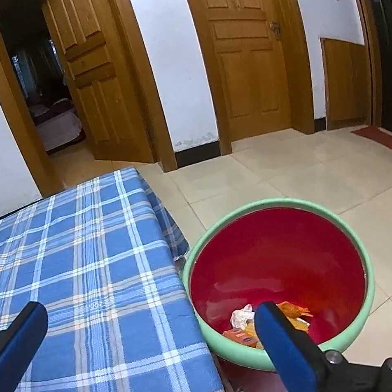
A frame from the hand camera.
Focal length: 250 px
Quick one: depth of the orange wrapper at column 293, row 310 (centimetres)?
39.9 cm.

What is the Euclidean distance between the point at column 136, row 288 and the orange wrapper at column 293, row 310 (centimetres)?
30.2 cm.

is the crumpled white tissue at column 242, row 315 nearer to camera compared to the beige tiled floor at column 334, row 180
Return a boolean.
True

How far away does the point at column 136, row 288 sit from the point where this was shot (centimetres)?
25.4 cm.

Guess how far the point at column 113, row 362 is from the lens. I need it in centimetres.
18.1 cm.

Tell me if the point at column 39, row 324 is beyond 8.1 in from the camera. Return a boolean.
False

